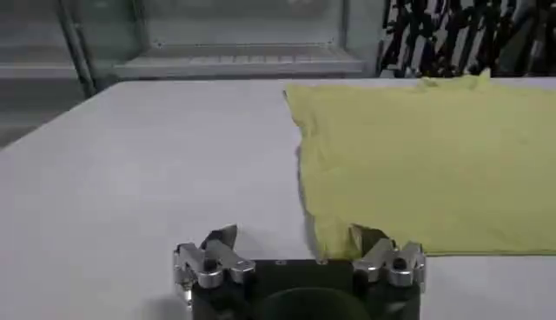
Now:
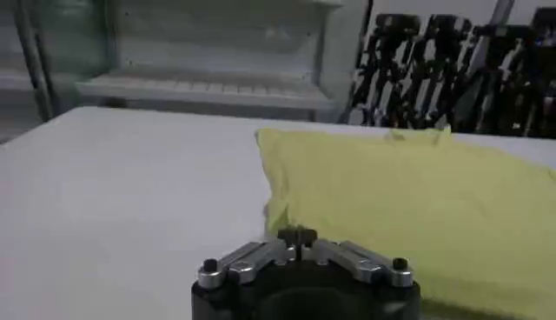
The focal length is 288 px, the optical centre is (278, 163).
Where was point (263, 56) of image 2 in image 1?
[288, 23]
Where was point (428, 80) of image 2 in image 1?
[466, 29]
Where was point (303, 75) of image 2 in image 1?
[330, 39]
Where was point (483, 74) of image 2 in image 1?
[533, 16]
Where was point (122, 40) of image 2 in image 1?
[150, 23]
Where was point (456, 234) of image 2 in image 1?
[493, 163]
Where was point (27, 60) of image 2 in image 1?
[72, 48]
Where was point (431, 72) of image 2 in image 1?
[469, 21]
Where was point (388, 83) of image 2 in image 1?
[420, 37]
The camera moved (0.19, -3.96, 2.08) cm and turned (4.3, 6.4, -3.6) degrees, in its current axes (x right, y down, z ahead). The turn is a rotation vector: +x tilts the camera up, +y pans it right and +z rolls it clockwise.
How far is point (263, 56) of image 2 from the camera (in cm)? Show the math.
Match in image 1: (288, 23)
Lens distortion: small
With the camera's turn undone = (288, 23) rotated by (-4.3, -6.4, 3.6) degrees = (264, 49)
Disparity in y = 49 - 56 = -7 px, too small to triangulate
Depth by eye ~ 131.3 cm
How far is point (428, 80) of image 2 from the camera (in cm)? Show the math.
Match in image 1: (466, 29)
Lens distortion: small
With the camera's turn undone = (466, 29) rotated by (-4.3, -6.4, 3.6) degrees = (425, 72)
Disparity in y = 72 - 80 = -8 px, too small to triangulate
Depth by eye ~ 128.3 cm
